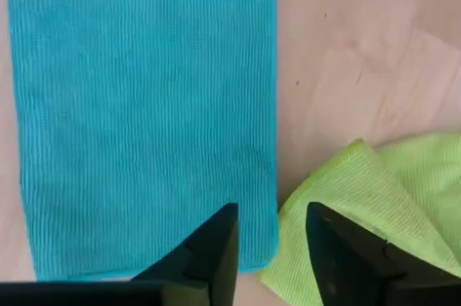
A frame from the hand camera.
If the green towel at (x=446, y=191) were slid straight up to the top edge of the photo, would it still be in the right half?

yes

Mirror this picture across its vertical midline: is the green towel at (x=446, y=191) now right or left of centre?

left

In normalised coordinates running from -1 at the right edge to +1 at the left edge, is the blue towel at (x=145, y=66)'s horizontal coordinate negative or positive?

positive

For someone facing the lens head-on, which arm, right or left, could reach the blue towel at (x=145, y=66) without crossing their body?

right

